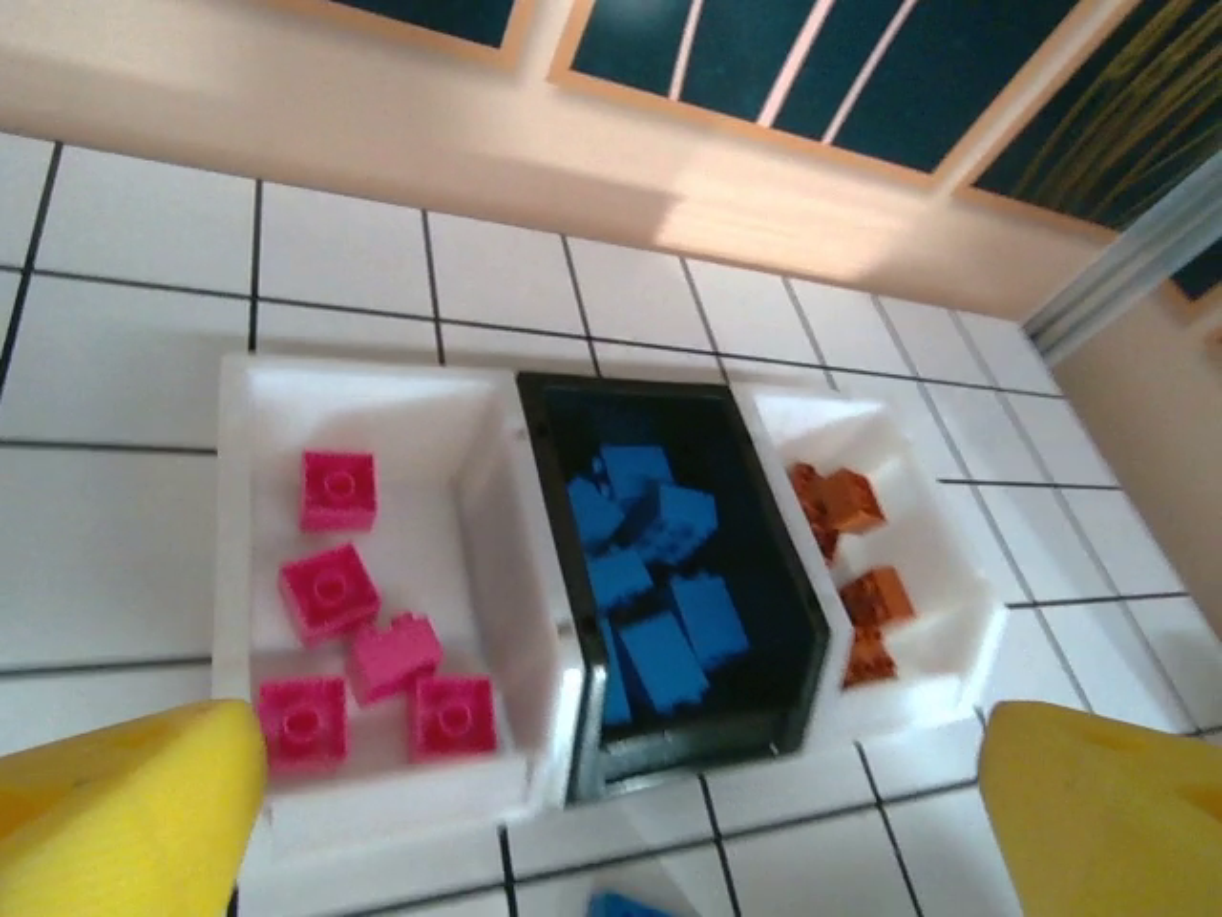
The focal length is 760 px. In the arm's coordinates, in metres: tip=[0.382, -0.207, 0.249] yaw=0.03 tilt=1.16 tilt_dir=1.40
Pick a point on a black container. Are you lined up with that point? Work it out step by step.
Black container: pixel (745, 734)
Where the gripper would land if lowered vertically: below the image
Offset right in the image ≈ 0.151 m
Offset up in the image ≈ 0.078 m
Image right, in the arm's axes = (cos(yaw), sin(yaw)) = (cos(0.03), sin(0.03)) = (1.000, 0.030)
Image up, in the arm's axes = (-sin(yaw), cos(yaw)) = (-0.030, 1.000)
Move = offset right × image right + offset up × image up = 0.151 × (1.000, 0.030) + 0.078 × (-0.030, 1.000) = (0.149, 0.083) m
New position = tip + move = (0.382, -0.207) + (0.149, 0.083) = (0.531, -0.124) m
Length of the move = √(0.149² + 0.083²) = 0.171 m
Lined up (within 0.02 m)? 0.171 ≥ 0.02, so no
